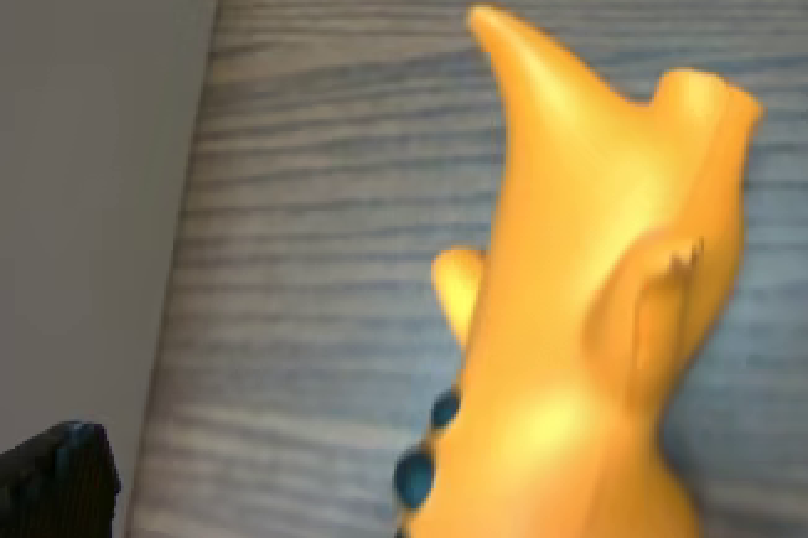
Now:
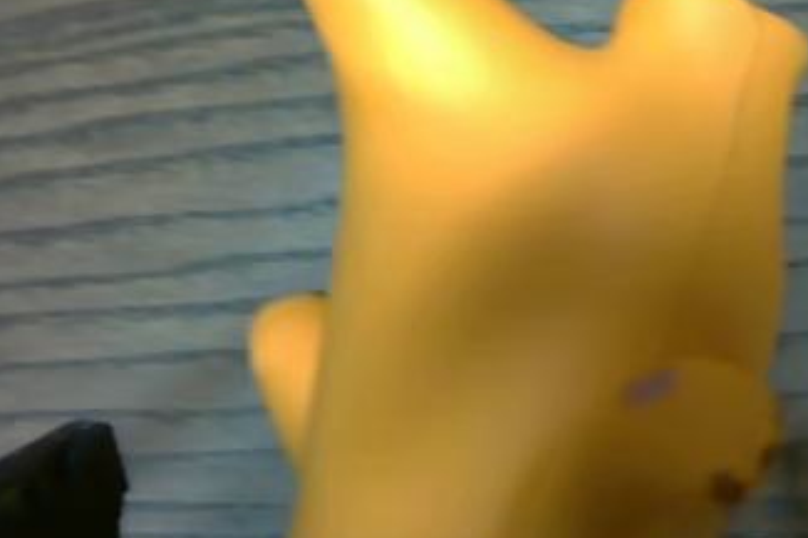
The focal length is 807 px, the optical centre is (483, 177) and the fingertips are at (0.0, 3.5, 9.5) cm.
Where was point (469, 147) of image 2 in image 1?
[574, 144]
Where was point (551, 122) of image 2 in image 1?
[615, 134]
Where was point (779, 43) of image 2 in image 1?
[741, 106]
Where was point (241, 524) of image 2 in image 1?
[415, 387]
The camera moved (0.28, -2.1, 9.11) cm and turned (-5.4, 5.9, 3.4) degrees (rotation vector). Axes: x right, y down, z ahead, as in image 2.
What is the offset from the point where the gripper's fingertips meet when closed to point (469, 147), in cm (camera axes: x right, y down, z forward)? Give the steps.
In image 1: (574, 144)
Lens distortion: small
Without the rotation = (574, 144) rotated by (5.4, -5.9, -3.4) degrees = (487, 65)
Parallax in y = 65 - 147 = -82 px
Pixels from centre = 65 - 177 = -112 px
Depth = (focal length · move down - pixels from centre · move ahead) / parallax = (807 · (-2.1) - (-112) · 9.11) / (-82) = (-1694.7 - (-1020.32)) / (-82) = -674.38 / (-82) = 8.2 cm
Right of the camera = (x - centre x) · depth / focal length = (469 - 483) · 8.2 / 807 = -0.1 cm
Down from the camera = (y - centre y) · depth / focal length = (147 - 177) · 8.2 / 807 = -0.3 cm
Offset = (right, down, depth) - fingertips = (-0.1, -0.3, 8.2) - (0.0, 3.5, 9.5) = (-0.1, -3.8, -1.3) cm
Between the fingers? no
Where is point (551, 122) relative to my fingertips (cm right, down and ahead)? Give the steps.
In image 1: (615, 134)
Lens distortion: small
Without the rotation = (615, 134) rotated by (5.4, -5.9, -3.4) degrees = (527, 53)
Parallax in y = 53 - 122 = -69 px
Pixels from centre = 53 - 177 = -124 px
Depth = (focal length · move down - pixels from centre · move ahead) / parallax = (807 · (-2.1) - (-124) · 9.11) / (-69) = (-1694.7 - (-1129.64)) / (-69) = -565.06 / (-69) = 8.2 cm
Right of the camera = (x - centre x) · depth / focal length = (551 - 483) · 8.2 / 807 = 0.7 cm
Down from the camera = (y - centre y) · depth / focal length = (122 - 177) · 8.2 / 807 = -0.6 cm
Offset = (right, down, depth) - fingertips = (0.7, -0.6, 8.2) - (0.0, 3.5, 9.5) = (0.7, -4.1, -1.3) cm
Between the fingers? no
